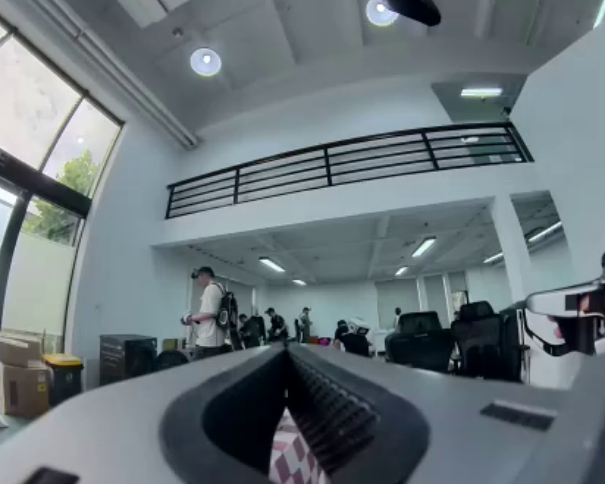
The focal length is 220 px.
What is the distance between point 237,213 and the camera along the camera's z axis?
10.326 ft

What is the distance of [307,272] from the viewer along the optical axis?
21.345ft

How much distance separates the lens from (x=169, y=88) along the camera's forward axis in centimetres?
370.7

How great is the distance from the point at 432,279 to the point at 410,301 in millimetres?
1034

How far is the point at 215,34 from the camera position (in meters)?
3.025

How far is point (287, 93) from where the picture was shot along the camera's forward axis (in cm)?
379.2

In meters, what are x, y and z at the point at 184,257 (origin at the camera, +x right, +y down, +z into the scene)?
(-2.486, 0.338, 4.285)

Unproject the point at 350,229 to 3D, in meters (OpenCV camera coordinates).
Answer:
(0.827, -0.214, 3.810)

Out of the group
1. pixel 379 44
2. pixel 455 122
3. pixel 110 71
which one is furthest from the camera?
pixel 455 122

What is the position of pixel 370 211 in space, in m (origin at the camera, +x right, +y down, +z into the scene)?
(0.843, -0.367, 2.681)

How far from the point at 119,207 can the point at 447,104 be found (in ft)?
23.316

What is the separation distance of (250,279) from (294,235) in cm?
382.0

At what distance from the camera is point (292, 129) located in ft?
12.115

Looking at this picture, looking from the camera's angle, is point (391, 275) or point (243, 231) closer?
point (243, 231)

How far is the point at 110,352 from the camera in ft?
6.276

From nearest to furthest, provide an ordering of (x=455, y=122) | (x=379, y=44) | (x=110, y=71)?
(x=110, y=71) → (x=379, y=44) → (x=455, y=122)

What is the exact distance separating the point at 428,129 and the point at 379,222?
161.2 centimetres

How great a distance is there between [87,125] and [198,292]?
3963 mm

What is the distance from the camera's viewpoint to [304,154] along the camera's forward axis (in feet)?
11.189

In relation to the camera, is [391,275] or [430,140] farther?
[391,275]

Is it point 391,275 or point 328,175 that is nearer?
point 328,175

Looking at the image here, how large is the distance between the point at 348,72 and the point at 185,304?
566.5 cm

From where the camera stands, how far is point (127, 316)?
109.38 inches
